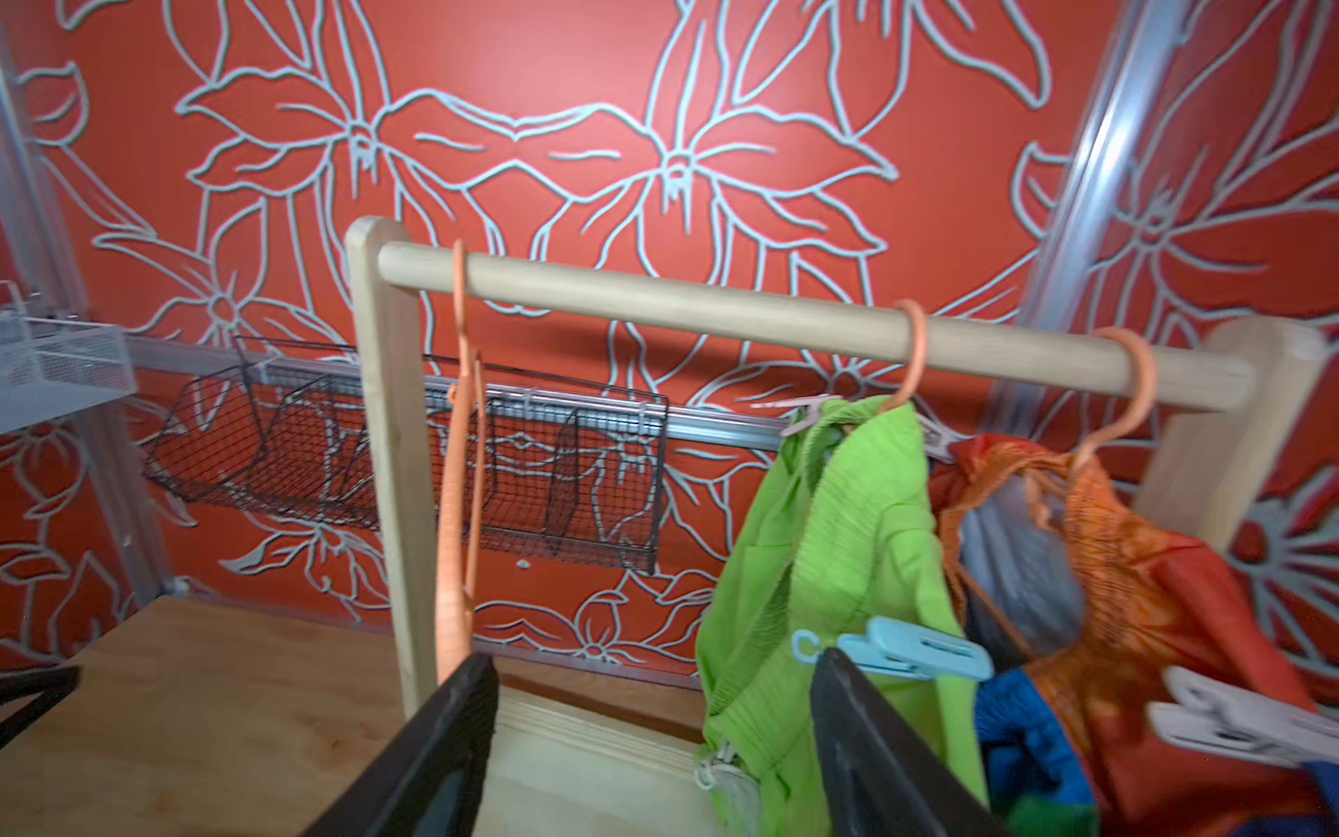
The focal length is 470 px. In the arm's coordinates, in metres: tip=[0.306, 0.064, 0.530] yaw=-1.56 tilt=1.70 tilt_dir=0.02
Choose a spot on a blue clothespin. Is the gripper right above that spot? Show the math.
Blue clothespin: pixel (905, 649)
Spot straight below the gripper: below the image
Offset right in the image ≈ 0.099 m
Offset up in the image ≈ 0.070 m
Image right, in the arm's axes = (cos(yaw), sin(yaw)) = (cos(-1.56), sin(-1.56)) = (0.011, -1.000)
Image up, in the arm's axes = (-sin(yaw), cos(yaw)) = (1.000, 0.011)
Move = offset right × image right + offset up × image up = 0.099 × (0.011, -1.000) + 0.070 × (1.000, 0.011) = (0.071, -0.098) m
Goal = tip + move = (0.306, 0.064) + (0.071, -0.098) = (0.377, -0.034) m
Length of the move = √(0.071² + (-0.098)²) = 0.121 m
Lined up (within 0.02 m)? 0.121 ≥ 0.02, so no
